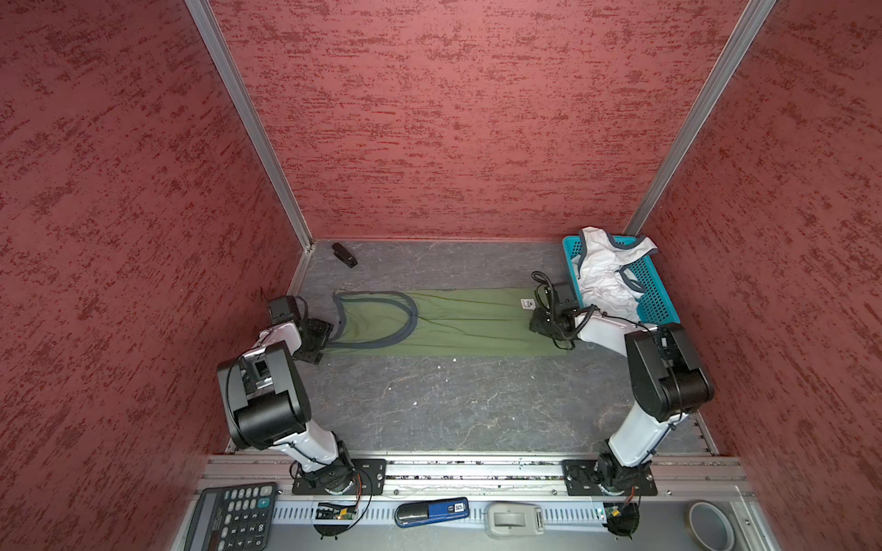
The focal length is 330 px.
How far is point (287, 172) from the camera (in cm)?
104.9
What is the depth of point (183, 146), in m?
0.698
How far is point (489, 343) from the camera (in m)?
0.970
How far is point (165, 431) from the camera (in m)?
0.653
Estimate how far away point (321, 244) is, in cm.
123.6
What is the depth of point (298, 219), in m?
1.171
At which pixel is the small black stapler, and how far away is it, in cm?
(339, 250), 117.1 cm
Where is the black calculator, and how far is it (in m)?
(224, 514), 0.686 m
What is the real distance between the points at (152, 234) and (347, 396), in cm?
54.9
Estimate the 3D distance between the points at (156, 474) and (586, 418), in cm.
93.1
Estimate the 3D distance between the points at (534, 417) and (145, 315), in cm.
85.7
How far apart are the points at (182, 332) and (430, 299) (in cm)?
60.9
